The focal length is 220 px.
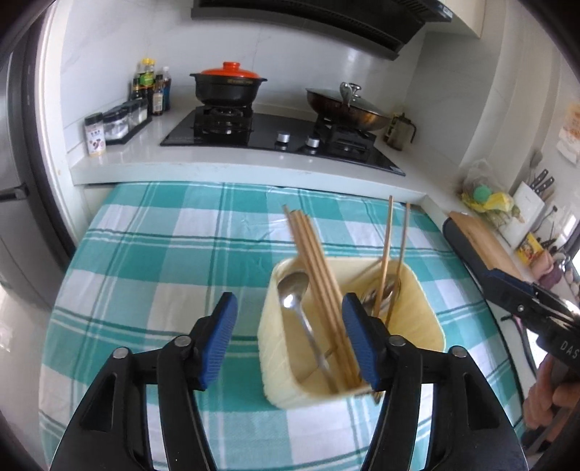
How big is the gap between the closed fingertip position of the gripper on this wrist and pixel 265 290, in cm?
19.4

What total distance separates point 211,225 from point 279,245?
12.9 cm

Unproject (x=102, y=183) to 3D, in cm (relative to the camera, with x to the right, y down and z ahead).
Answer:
(-46.9, -14.4, 40.9)

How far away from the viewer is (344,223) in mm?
479

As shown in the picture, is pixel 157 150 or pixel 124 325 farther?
pixel 157 150

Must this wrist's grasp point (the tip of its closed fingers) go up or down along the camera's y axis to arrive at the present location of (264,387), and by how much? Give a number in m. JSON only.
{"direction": "down", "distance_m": 0.131}

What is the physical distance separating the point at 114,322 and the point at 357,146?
31.88 inches

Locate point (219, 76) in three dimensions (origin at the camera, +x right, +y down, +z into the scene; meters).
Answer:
(-0.191, -0.459, 0.484)

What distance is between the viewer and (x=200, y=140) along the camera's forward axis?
20.18 inches

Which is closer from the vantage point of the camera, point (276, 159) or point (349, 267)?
point (349, 267)

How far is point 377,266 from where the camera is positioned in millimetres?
232

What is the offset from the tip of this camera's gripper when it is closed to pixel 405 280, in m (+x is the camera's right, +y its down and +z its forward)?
(0.132, 0.011, 0.095)

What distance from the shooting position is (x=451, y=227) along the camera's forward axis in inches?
19.82

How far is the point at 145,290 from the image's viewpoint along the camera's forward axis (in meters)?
0.267

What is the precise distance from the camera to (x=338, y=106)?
0.574 metres

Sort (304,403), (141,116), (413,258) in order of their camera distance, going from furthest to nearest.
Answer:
(141,116) > (413,258) > (304,403)

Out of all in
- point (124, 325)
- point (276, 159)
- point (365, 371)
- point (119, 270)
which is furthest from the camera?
point (276, 159)

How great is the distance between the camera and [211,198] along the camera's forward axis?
441 mm

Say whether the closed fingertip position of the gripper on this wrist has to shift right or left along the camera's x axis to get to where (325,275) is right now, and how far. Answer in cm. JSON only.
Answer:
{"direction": "right", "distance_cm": 3.1}

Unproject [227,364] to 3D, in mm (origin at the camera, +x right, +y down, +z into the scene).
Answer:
(-71, 147, 228)

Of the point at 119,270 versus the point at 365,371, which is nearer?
the point at 365,371

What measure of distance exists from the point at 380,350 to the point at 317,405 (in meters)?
0.208

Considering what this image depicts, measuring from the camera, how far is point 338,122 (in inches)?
25.21

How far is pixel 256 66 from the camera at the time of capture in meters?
0.732

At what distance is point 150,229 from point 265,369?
1.004 ft

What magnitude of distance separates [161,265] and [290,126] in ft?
2.179

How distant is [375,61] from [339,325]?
1.145 m
